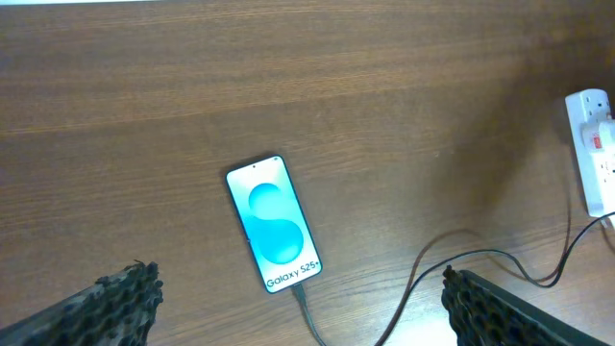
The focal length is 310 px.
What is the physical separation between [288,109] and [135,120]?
0.18 metres

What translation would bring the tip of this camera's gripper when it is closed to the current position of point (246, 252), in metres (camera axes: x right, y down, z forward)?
(-0.075, 0.063, 0.288)

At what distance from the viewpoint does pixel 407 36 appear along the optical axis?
463 mm

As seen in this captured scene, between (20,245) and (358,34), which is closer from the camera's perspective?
(20,245)

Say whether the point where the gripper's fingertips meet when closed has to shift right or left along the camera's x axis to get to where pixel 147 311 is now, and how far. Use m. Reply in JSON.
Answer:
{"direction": "left", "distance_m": 0.046}

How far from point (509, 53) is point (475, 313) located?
55.7 centimetres

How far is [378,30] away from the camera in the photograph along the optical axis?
0.45 m

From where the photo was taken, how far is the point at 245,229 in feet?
1.24

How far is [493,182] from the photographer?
0.47 metres

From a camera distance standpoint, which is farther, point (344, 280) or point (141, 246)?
point (344, 280)

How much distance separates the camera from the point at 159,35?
15.08 inches

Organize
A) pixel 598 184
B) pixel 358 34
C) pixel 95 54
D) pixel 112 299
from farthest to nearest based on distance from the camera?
1. pixel 598 184
2. pixel 358 34
3. pixel 95 54
4. pixel 112 299

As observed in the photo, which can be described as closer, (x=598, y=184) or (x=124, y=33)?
(x=124, y=33)

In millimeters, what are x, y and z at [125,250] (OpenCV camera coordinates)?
(-208, 88, 353)

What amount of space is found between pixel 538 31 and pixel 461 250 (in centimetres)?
39.6

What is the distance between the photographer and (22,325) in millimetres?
57

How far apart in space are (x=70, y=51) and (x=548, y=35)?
711mm

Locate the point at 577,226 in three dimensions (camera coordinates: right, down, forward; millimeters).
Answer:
(438, 86, 502)

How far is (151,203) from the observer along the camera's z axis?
14.33 inches

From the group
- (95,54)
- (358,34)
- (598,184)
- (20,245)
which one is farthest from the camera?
(598,184)

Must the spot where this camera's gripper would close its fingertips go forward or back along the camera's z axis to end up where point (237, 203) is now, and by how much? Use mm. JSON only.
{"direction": "forward", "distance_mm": 283}

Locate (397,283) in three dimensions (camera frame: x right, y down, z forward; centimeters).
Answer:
(12.1, 14.9, 42.3)

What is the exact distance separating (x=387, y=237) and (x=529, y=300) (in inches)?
10.06

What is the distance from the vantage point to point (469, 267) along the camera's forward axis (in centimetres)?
45.1

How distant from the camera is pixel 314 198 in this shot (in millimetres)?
408

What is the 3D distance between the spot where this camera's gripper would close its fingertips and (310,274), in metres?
0.31

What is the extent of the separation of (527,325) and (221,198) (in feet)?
1.15
